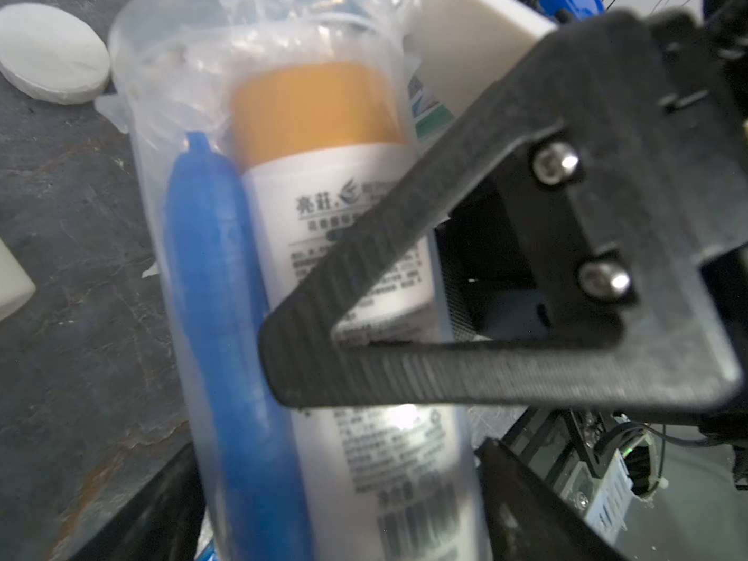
<question>The tan-capped bottle at (348,216): lateral and vertical shift needed to align the TCP? Give it in cm. Positive means right and up.</question>
<answer>[0.1, 6.0]</answer>
<question>What's the left-right, up-down, front-back correction to get the jaws on the blue toothbrush at (216,270)? Give it in cm. Positive means right and up and forward.</question>
<answer>[-2.7, 5.1, 0.3]</answer>
<question>how far ahead of the gripper tips is the tan-capped bottle at (348,216) along its axis
Give it in cm.</question>
<answer>0.8</answer>
